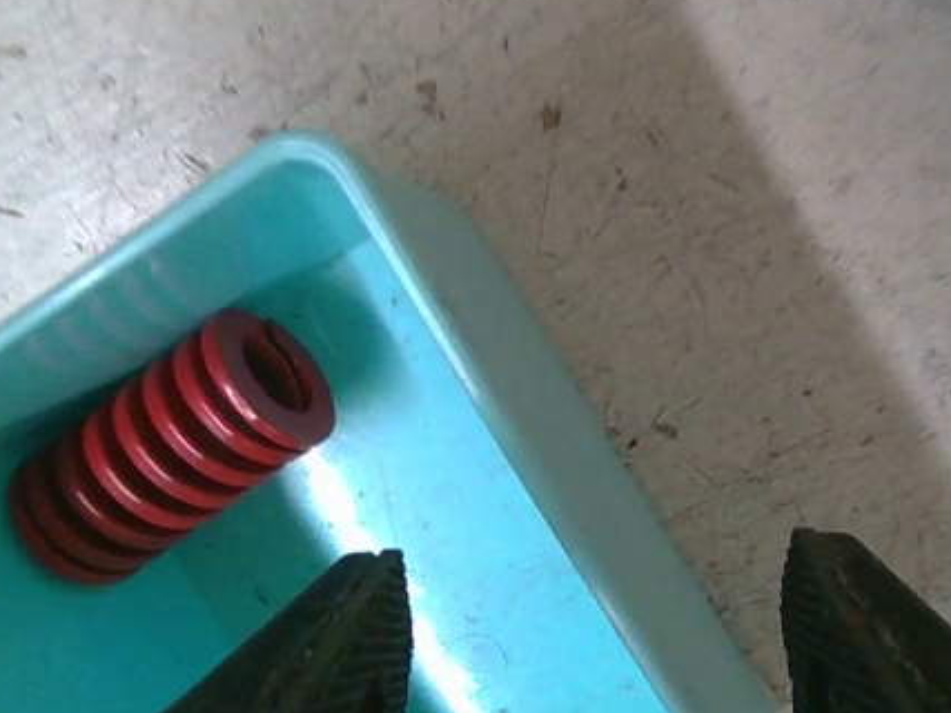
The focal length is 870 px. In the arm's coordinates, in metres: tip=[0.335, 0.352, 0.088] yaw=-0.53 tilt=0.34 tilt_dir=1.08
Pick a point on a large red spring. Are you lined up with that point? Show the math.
Large red spring: at (234, 402)
Spot straight below the gripper: (583, 536)
Gap right in the image ≈ -0.058 m
Gap up in the image ≈ 0.009 m
Image right, in the arm's axes = (cos(yaw), sin(yaw)) = (cos(-0.53), sin(-0.53)) = (0.863, -0.506)
Image up, in the arm's axes = (-sin(yaw), cos(yaw)) = (0.506, 0.863)
Move = gap right × image right + gap up × image up = -0.058 × (0.863, -0.506) + 0.009 × (0.506, 0.863) = (-0.045, 0.037) m
New position = tip + move = (0.335, 0.352) + (-0.045, 0.037) = (0.290, 0.389) m
Length of the move = √((-0.045)² + 0.037²) = 0.058 m
Lined up (within 0.02 m)? 0.058 ≥ 0.02, so no
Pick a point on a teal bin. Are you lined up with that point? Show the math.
Teal bin: at (582, 689)
Spot straight below the gripper: (583, 536)
Gap right in the image ≈ -0.002 m
Gap up in the image ≈ -0.060 m
Image right, in the arm's axes = (cos(yaw), sin(yaw)) = (cos(-0.53), sin(-0.53)) = (0.863, -0.506)
Image up, in the arm's axes = (-sin(yaw), cos(yaw)) = (0.506, 0.863)
Move = gap right × image right + gap up × image up = -0.002 × (0.863, -0.506) + (-0.060) × (0.506, 0.863) = (-0.032, -0.051) m
New position = tip + move = (0.335, 0.352) + (-0.032, -0.051) = (0.303, 0.301) m
Length of the move = √((-0.032)² + (-0.051)²) = 0.060 m
Lined up (within 0.02 m)? 0.060 ≥ 0.02, so no
